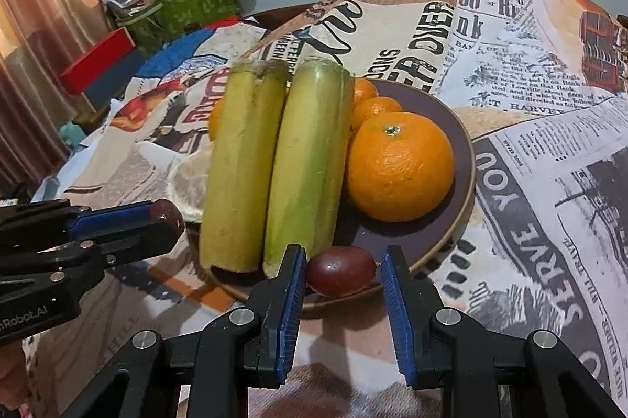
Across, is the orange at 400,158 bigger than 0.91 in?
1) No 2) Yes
2
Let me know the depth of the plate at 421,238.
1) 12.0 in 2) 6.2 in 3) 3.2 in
2
